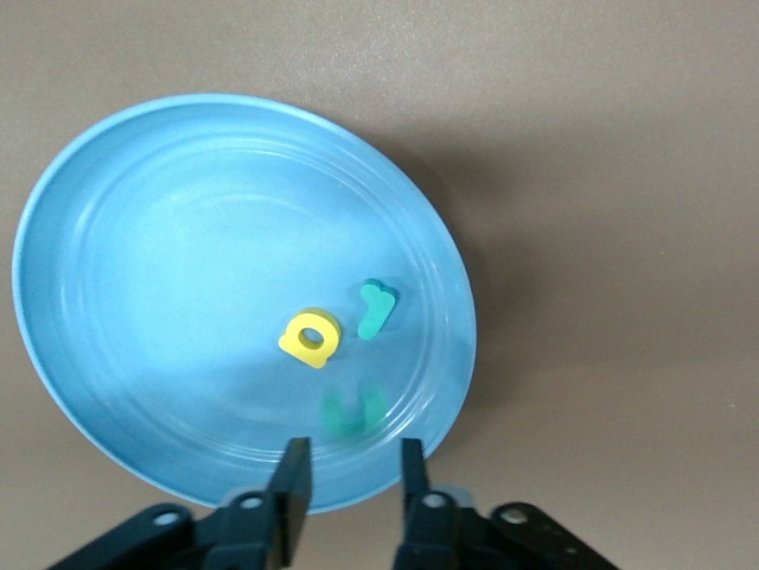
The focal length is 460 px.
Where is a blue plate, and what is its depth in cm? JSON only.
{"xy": [131, 236], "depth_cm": 19.8}
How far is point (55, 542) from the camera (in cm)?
27.2
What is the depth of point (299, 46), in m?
0.176
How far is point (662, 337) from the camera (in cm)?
21.2
